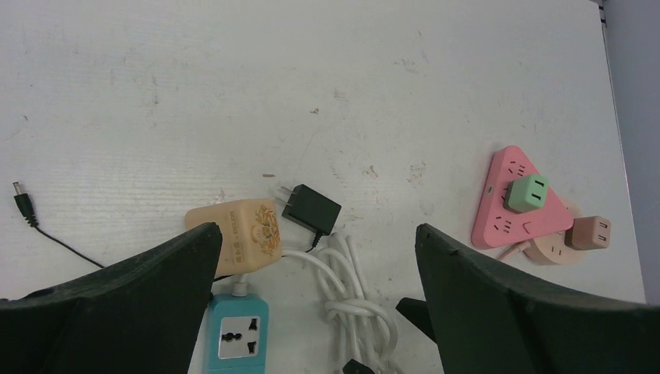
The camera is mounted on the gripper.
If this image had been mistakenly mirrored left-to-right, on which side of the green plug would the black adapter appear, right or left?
right
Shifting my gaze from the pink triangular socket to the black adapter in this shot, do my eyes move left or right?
left
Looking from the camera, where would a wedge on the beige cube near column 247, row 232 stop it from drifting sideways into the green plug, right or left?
right
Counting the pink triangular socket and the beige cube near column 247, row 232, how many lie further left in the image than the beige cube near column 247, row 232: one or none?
none
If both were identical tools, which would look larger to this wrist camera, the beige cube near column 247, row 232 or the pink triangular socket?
the beige cube
